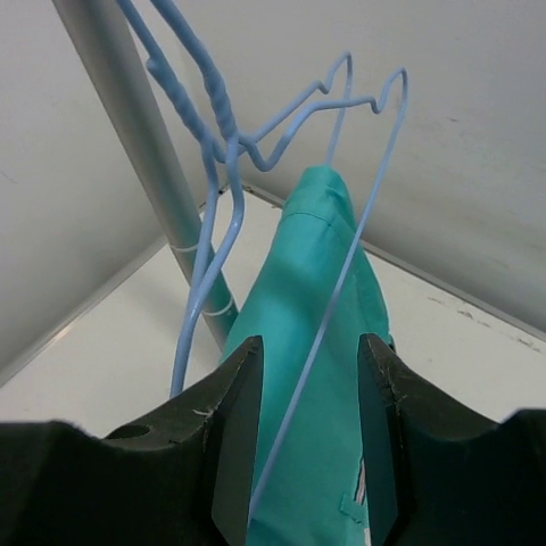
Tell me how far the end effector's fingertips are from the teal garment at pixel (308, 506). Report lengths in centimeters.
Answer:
17.3 cm
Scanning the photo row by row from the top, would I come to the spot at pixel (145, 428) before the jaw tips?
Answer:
no
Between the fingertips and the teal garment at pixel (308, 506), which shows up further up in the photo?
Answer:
the fingertips
